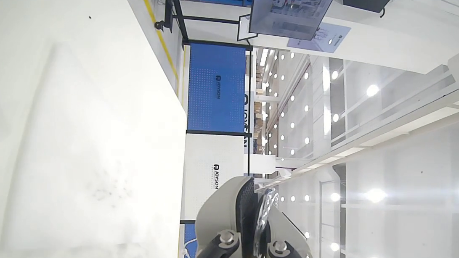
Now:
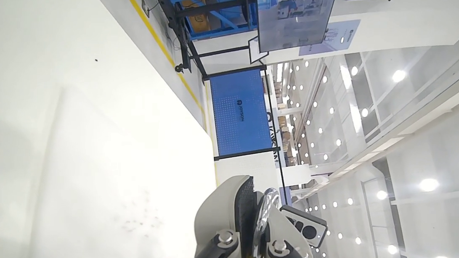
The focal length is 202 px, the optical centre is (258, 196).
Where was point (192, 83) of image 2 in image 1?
[171, 44]
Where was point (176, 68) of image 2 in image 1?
[156, 25]
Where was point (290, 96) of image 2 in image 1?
[270, 83]
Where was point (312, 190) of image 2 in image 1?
[274, 181]
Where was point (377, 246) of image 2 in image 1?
[322, 242]
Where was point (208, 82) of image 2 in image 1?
[188, 47]
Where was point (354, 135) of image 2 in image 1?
[322, 137]
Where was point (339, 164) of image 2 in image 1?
[303, 161]
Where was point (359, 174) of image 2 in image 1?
[319, 174]
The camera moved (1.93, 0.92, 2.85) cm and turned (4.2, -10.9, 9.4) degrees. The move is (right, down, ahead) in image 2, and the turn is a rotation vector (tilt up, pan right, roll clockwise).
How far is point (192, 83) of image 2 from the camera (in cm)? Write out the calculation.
In image 1: (171, 44)
Lens distortion: too large to triangulate
Depth by eye ≈ 302.0 cm
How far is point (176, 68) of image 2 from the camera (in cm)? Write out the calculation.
In image 1: (156, 25)
Lens distortion: too large to triangulate
Depth by eye ≈ 235.7 cm
